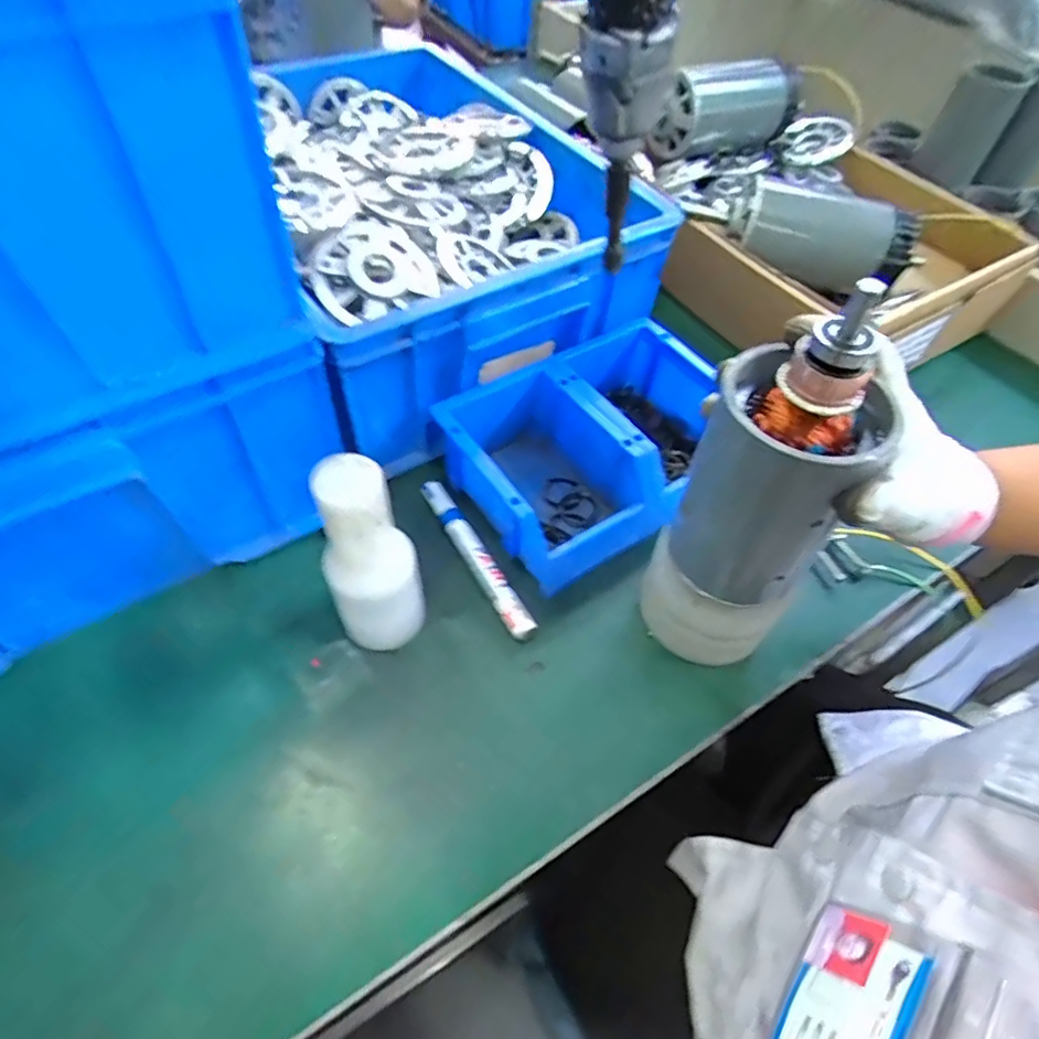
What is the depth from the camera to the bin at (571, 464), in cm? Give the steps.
Edges: (482, 386), (622, 554)
Actual span across the line of sight ~ 16.1 cm
Span in the image = sqrt((622 - 482)**2 + (554 - 386)**2) = 219 px
Focal length ~ 630 px
Depth = focal length * actual span / span in the image = 630 * 16.1 / 219 = 46.3 cm
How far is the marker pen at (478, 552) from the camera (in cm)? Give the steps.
Edges: (427, 481), (529, 638)
Actual span across the line of sight ~ 13.5 cm
Span in the image = sqrt((529 - 427)**2 + (638 - 481)**2) = 187 px
Depth = focal length * actual span / span in the image = 630 * 13.5 / 187 = 45.5 cm
